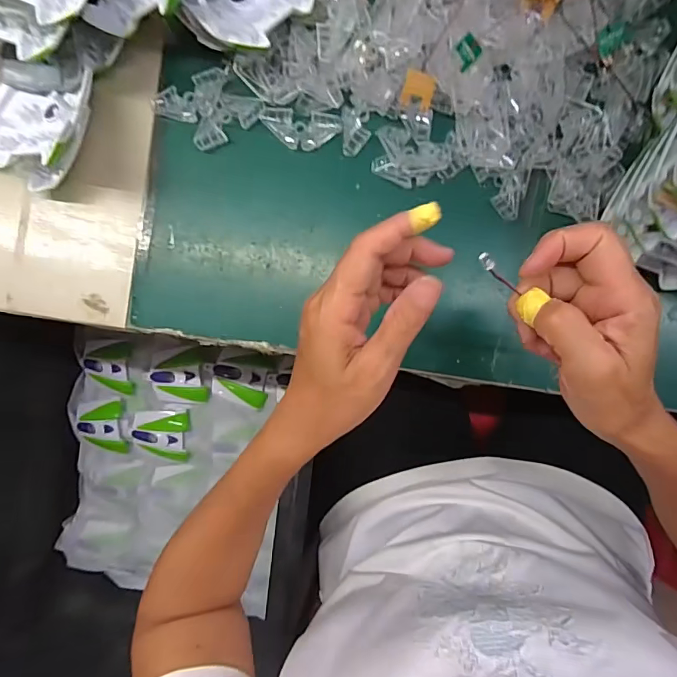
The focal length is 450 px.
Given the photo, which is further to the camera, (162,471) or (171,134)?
(162,471)

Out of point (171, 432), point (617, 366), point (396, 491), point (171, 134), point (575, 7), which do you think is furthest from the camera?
point (171, 432)

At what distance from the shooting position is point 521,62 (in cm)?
36.1

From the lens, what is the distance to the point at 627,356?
0.204m

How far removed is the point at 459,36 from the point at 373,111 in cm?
8.6

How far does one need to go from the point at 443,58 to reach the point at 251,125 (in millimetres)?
170

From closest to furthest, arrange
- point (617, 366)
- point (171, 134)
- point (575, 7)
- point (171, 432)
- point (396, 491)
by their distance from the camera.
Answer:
point (617, 366)
point (575, 7)
point (171, 134)
point (396, 491)
point (171, 432)

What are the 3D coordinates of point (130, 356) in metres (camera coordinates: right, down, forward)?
(-0.334, 0.032, 0.773)

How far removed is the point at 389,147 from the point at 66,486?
2.580 feet

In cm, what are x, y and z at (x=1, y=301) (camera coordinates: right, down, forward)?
(-30.2, -3.1, 44.6)

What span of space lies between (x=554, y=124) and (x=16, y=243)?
1.590 feet

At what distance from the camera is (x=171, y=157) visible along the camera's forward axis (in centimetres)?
42.9

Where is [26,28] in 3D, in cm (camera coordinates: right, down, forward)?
(-23.1, -23.1, 38.5)

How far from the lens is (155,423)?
30.29 inches

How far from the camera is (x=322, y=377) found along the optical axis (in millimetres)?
240

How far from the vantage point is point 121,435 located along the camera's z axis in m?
0.780

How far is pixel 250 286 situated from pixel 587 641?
366mm

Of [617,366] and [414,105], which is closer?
[617,366]

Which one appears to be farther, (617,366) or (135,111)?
(135,111)

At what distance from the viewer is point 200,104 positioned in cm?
42.1

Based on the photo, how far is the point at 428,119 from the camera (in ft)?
1.267

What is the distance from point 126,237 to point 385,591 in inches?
15.29

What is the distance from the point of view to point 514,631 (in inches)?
10.23
